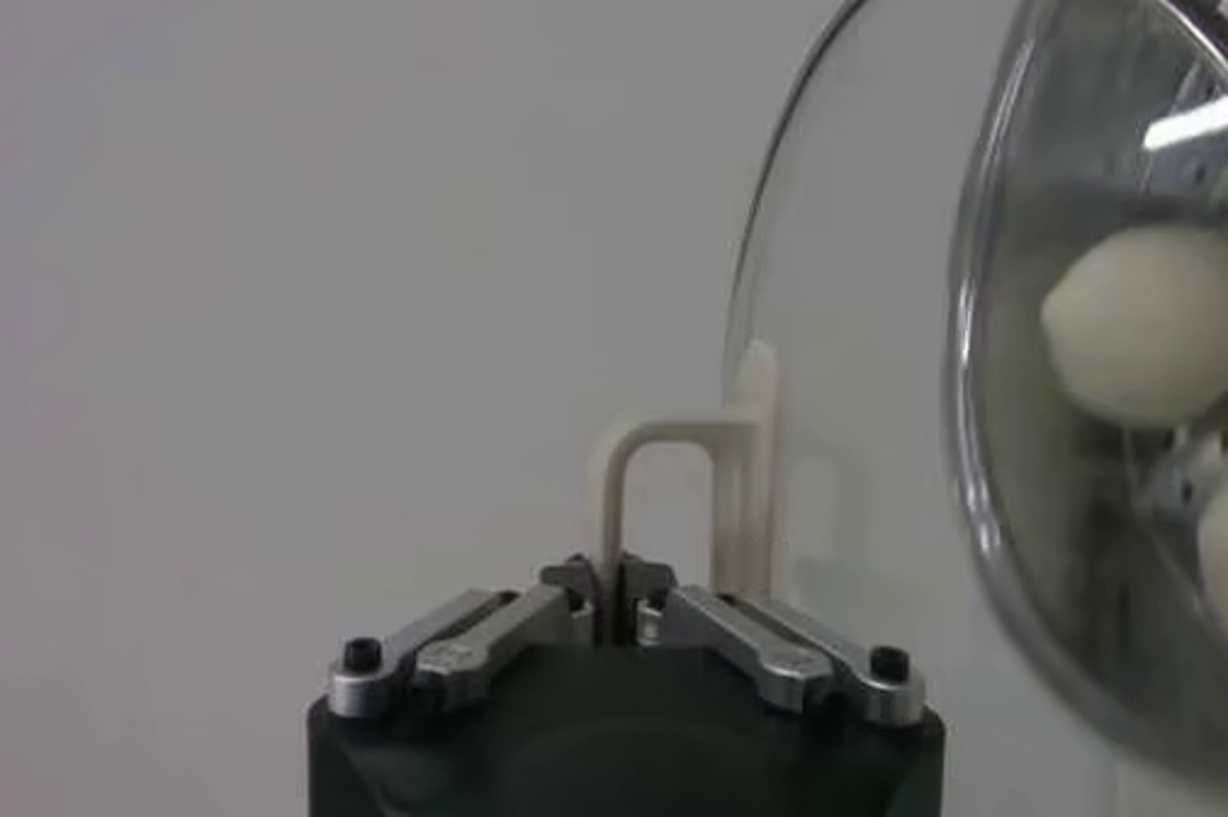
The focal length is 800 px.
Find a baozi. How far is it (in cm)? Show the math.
Position in the image: (1148, 324)
Endpoints: (1085, 255), (1222, 393)
Span in the image = sqrt((1222 - 1085)^2 + (393 - 255)^2) = 194 px
Real span: about 6.7 cm
Depth = focal length * real span / span in the image = 800 * 6.7 / 194 = 27.6 cm
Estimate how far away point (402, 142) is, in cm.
55.3
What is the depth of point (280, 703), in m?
0.558
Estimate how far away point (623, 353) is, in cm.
54.6
